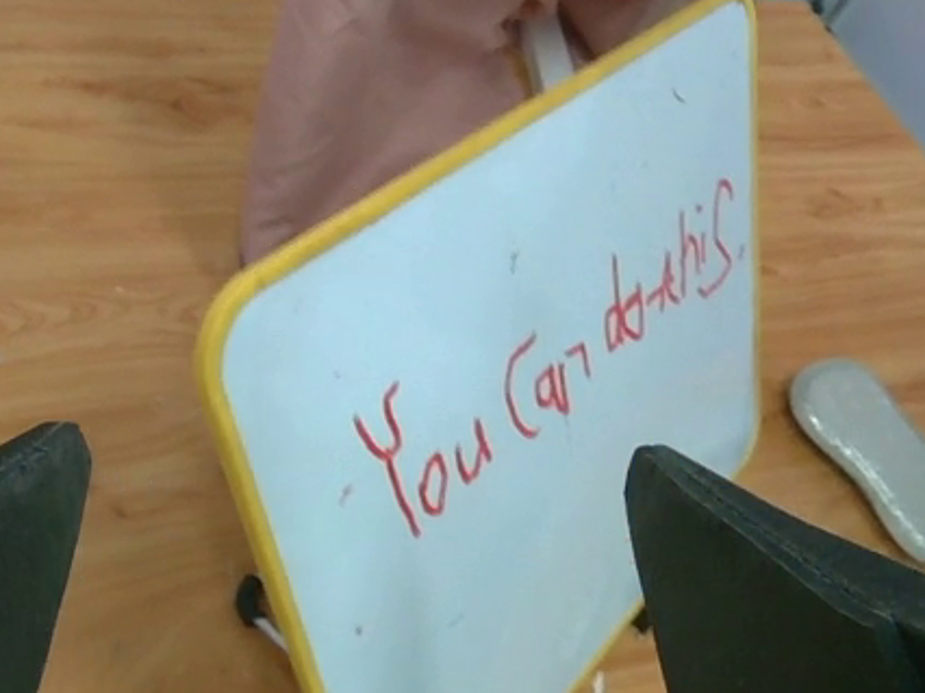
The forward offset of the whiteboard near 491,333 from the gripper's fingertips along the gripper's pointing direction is 14 centimetres.
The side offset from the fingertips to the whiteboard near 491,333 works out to 5 centimetres to the right.
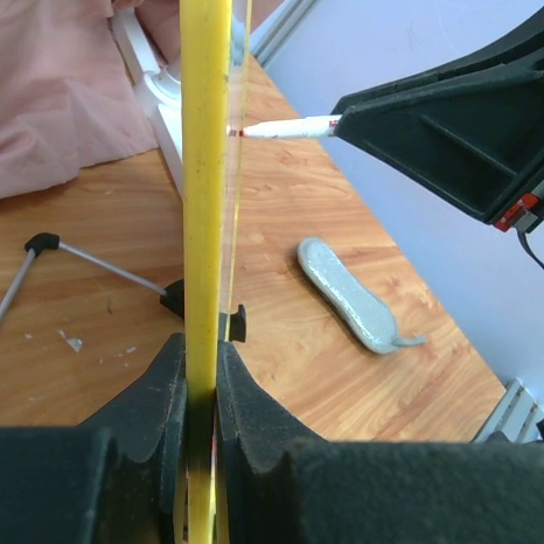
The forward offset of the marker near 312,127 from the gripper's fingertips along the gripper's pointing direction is 12 centimetres.
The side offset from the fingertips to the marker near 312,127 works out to 5 centimetres to the right.
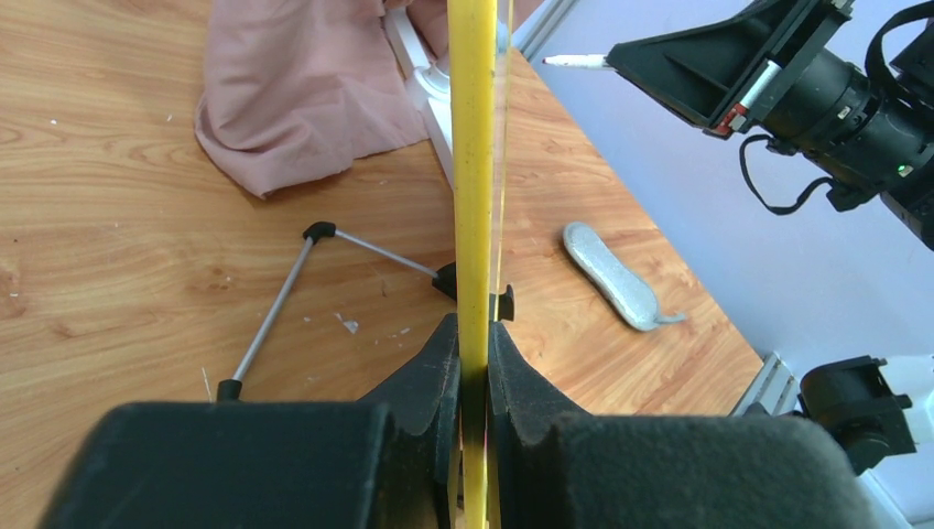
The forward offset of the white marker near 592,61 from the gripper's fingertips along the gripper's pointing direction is 24 centimetres.
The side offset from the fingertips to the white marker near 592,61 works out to 8 centimetres to the right.
